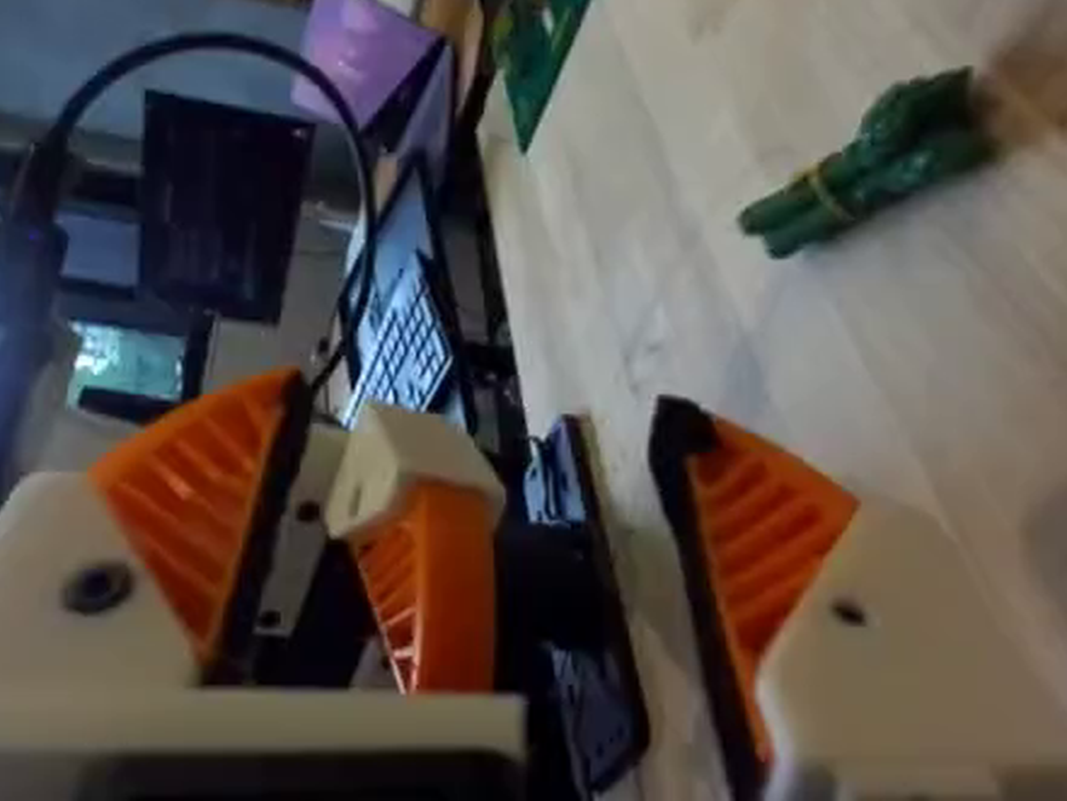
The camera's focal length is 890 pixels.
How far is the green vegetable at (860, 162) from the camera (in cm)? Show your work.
True size ≈ 9.0 cm
Opposite edges: (739, 222), (976, 106)
Size in the image = sqrt((976 - 739)^2 + (222 - 106)^2) = 264 px
Distance = focal length * true size / size in the image = 890 * 9.0 / 264 = 30.3 cm
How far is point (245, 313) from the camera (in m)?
2.066
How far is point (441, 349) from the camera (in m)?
0.722
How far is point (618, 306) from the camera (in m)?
0.511
